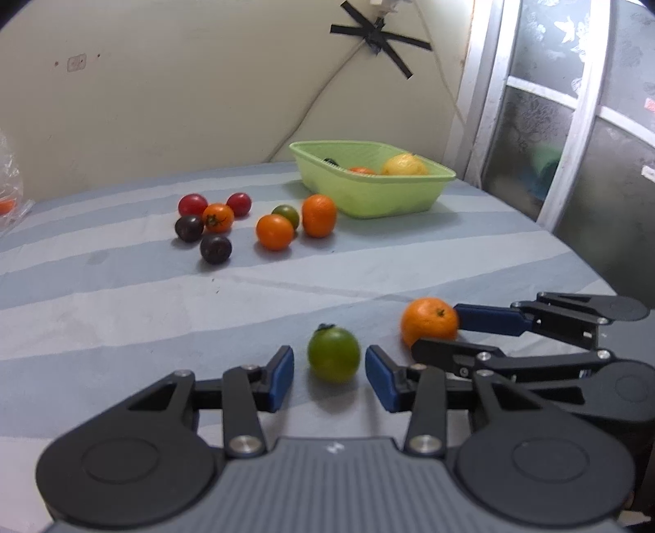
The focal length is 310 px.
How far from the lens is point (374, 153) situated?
1.440 feet

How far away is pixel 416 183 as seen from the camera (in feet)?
1.003

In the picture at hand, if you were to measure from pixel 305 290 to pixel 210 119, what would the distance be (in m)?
0.362

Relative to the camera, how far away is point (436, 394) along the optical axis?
0.082 meters

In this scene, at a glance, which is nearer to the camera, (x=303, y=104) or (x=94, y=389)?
(x=94, y=389)

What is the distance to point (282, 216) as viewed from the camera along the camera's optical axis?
246 mm

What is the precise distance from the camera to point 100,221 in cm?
26.2

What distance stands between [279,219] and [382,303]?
0.350 ft

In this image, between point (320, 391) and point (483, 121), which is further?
point (483, 121)

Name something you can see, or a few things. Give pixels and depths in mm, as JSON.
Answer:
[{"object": "green tomato", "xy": [334, 355], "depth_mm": 143}, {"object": "yellow fruit", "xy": [404, 165], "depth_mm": 336}, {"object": "light green basket", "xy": [373, 181], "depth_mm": 274}]

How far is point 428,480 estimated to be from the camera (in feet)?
0.162

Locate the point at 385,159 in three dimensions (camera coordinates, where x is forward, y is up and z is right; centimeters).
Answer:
(43.7, 18.8, 7.5)

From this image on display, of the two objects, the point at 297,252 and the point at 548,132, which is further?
the point at 548,132

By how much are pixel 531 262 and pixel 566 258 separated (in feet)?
0.315

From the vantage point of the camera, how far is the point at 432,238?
30.6 centimetres

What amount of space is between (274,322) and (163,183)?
32.2cm

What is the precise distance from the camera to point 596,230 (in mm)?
386

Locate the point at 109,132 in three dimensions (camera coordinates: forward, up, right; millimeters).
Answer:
(323, 225, -341)
